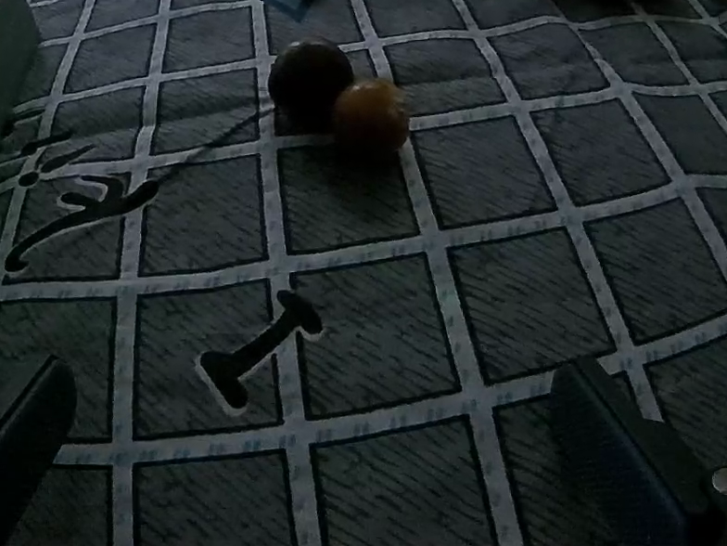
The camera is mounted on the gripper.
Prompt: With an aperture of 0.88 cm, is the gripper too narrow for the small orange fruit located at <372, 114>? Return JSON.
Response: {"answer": true}

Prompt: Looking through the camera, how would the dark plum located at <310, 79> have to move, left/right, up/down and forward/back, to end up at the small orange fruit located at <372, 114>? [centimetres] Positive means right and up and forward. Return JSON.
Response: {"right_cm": 1.6, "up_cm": -1.1, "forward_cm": -1.0}

